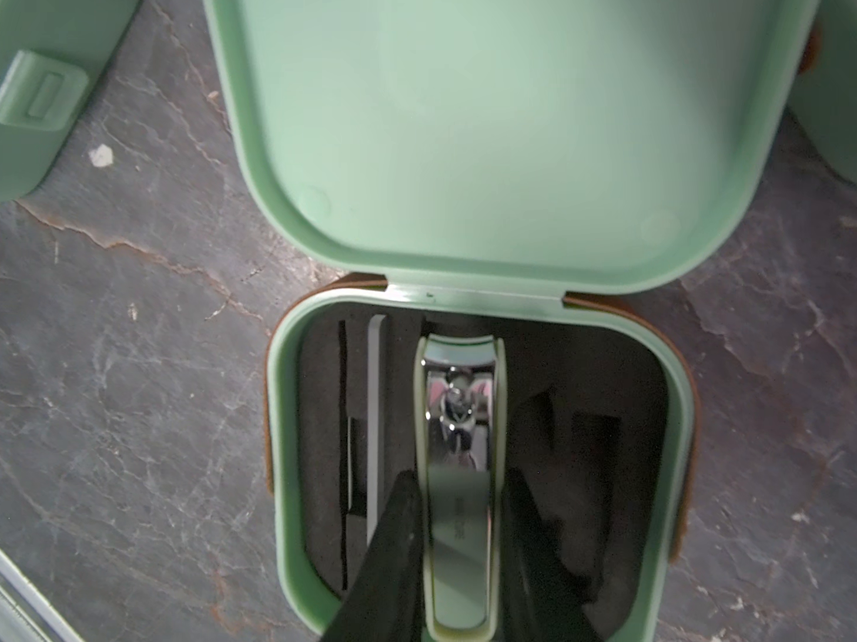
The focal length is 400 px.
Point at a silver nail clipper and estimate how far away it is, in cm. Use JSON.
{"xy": [458, 366], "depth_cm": 8.8}
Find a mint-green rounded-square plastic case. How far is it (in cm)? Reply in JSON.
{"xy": [505, 111], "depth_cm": 7.6}
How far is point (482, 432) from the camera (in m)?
0.088
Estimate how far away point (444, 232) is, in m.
0.087
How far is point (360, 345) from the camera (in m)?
0.108
